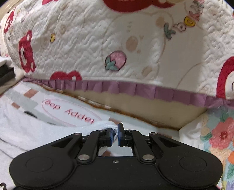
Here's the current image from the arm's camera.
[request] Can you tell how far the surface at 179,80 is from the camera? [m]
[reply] roughly 0.283m
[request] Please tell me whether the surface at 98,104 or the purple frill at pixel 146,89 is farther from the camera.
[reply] the surface at 98,104
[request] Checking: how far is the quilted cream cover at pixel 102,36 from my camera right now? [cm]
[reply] roughly 29.5cm
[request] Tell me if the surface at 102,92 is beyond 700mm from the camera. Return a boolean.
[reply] false
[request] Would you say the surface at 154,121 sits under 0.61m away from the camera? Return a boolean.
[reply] true
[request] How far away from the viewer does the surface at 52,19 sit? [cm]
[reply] roughly 28.6cm
